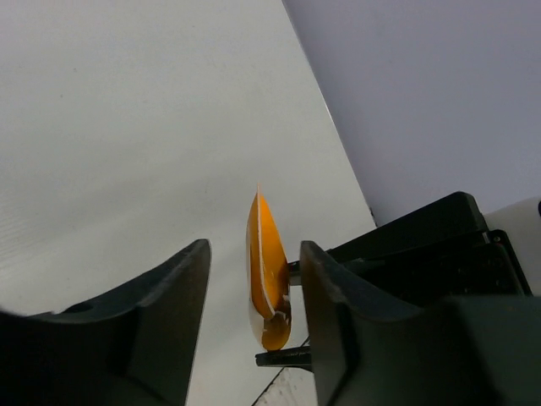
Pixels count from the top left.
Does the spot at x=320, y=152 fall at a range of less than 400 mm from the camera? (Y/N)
N
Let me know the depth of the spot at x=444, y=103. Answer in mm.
631 mm
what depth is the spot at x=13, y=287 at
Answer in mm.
300 mm
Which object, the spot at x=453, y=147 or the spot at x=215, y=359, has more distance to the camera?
the spot at x=453, y=147
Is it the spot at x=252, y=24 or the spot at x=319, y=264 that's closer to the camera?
the spot at x=319, y=264
